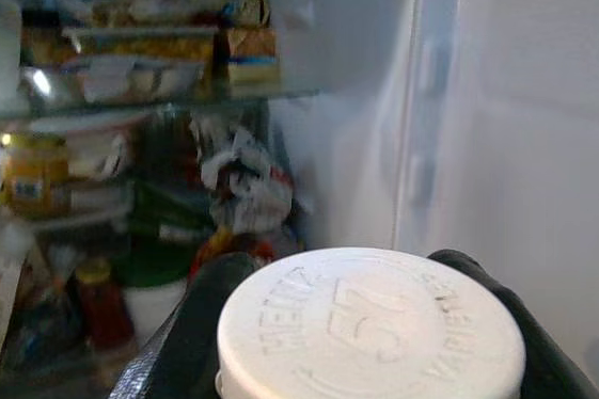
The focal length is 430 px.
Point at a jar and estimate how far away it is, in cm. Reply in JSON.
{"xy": [106, 318], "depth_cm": 49.0}
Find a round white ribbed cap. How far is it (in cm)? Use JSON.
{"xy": [374, 362], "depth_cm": 5.5}
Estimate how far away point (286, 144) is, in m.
0.574
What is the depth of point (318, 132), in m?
0.491
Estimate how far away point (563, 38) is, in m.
0.193
